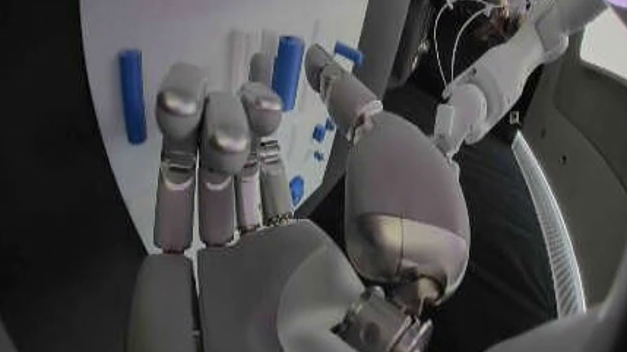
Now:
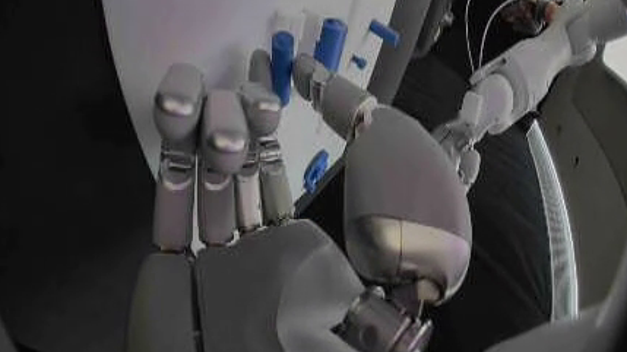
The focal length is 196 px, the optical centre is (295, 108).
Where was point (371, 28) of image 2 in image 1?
[337, 50]
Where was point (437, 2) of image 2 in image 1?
[411, 31]
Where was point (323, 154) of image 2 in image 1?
[299, 179]
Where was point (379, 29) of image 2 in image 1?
[344, 51]
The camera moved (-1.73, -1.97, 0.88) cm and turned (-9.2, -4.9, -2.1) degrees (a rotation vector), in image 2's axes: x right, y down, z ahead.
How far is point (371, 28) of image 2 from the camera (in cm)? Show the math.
Match in image 1: (337, 50)
Lens distortion: too large to triangulate
Depth ≈ 25.2 cm
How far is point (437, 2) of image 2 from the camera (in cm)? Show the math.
Match in image 1: (411, 31)
Lens distortion: too large to triangulate
Depth ≈ 110.5 cm
